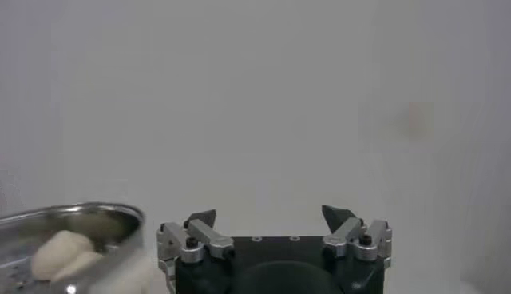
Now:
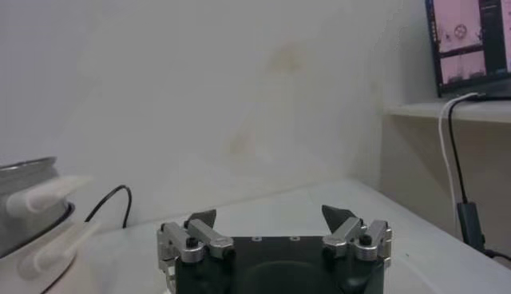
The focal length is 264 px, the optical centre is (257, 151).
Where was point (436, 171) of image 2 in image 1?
out of view
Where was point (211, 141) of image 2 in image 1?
[300, 198]
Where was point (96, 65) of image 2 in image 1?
[200, 102]
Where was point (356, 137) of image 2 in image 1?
[491, 232]
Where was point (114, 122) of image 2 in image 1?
[206, 160]
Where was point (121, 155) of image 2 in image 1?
[207, 192]
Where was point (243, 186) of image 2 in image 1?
hidden
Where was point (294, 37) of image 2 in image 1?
[423, 95]
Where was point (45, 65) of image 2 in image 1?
[158, 97]
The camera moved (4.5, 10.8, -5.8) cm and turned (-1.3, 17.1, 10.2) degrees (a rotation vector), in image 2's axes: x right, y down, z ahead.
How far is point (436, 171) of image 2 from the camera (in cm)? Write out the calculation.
Same point in image 1: out of view, so can't triangulate
Estimated depth: about 69.2 cm
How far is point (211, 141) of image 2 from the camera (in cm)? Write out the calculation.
Same point in image 1: (300, 198)
Lens distortion: small
Corrected for the turn = (300, 198) rotated by (1.3, -17.1, -10.2) degrees = (228, 190)
Parallax in y = 190 - 141 = 49 px
Pixels from centre = 190 - 151 = 39 px
Depth = (focal length * move down - pixels from centre * move ahead) / parallax = (264 * 10.8 - 39 * (-5.8)) / 49 = (2851.2 - (-226.2)) / 49 = 3077.4 / 49 = 62.8 cm
